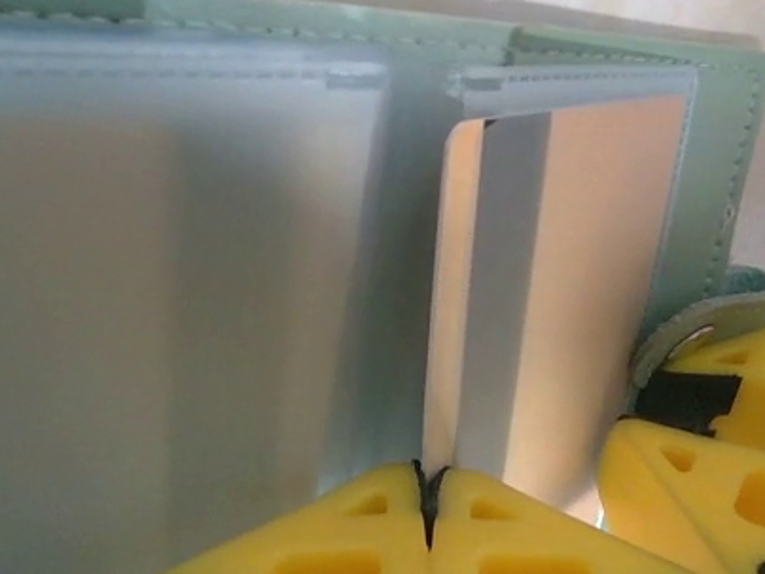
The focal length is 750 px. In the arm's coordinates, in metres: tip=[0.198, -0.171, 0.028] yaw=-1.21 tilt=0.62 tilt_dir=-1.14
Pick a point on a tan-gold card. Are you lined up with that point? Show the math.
Tan-gold card: pixel (589, 269)
Spot straight below the gripper: (375, 450)
Error right in the image: about 0.038 m
Error up in the image: about 0.018 m
Image right, in the arm's axes = (cos(yaw), sin(yaw)) = (cos(-1.21), sin(-1.21)) = (0.353, -0.936)
Image up, in the arm's axes = (-sin(yaw), cos(yaw)) = (0.936, 0.353)
Move = error right * image right + error up * image up = 0.038 * (0.353, -0.936) + 0.018 * (0.936, 0.353) = (0.030, -0.029) m
New position = tip + move = (0.198, -0.171) + (0.030, -0.029) = (0.228, -0.200) m
Distance to move = sqrt(0.030^2 + (-0.029)^2) = 0.042 m
Lined up (within 0.02 m)? 0.042 >= 0.02, so no
